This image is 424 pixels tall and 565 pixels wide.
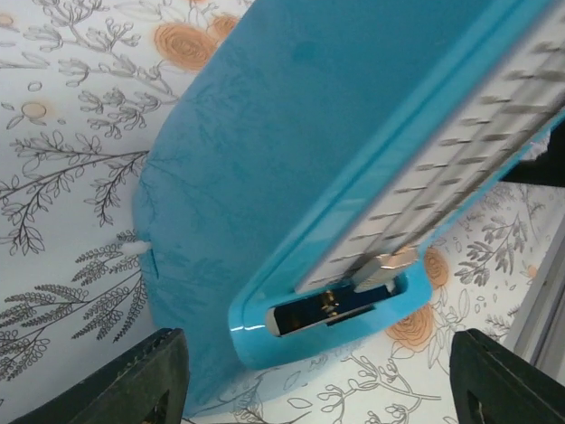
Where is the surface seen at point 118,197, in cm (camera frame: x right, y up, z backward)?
(-7.3, 0.7, -18.1)

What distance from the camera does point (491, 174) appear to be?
0.287 feet

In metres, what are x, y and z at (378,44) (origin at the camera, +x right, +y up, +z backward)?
(0.017, 0.030, -0.069)

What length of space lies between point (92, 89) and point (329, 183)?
0.561 feet

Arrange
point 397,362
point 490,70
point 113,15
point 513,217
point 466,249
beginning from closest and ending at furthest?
point 490,70, point 397,362, point 113,15, point 466,249, point 513,217

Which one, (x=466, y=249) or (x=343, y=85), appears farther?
(x=466, y=249)

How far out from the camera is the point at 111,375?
71 mm

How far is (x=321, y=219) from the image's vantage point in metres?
0.083

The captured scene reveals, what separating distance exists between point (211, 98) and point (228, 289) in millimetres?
56

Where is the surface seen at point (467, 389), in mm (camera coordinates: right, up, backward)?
(40, -39, -82)

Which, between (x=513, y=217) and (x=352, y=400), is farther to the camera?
(x=513, y=217)

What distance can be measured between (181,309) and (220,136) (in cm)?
6.0

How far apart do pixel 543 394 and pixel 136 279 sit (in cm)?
14.9

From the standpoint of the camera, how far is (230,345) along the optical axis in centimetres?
10.7

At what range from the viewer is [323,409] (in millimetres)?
173

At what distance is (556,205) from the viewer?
0.340 metres

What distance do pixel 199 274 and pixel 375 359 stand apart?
116 mm

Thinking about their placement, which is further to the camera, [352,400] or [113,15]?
[113,15]

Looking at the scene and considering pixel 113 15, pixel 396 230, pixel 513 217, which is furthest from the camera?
pixel 513 217

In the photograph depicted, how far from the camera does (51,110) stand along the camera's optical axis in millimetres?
187

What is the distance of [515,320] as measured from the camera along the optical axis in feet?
0.815

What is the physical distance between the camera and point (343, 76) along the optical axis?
0.075 meters

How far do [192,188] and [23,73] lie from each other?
125mm
